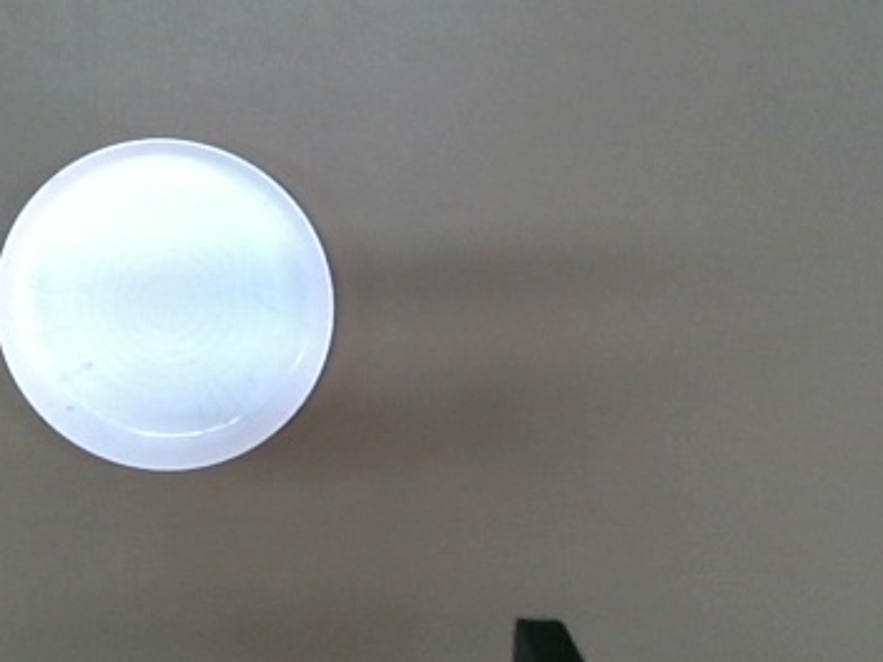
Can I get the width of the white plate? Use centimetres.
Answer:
Close to 18.4 centimeters.
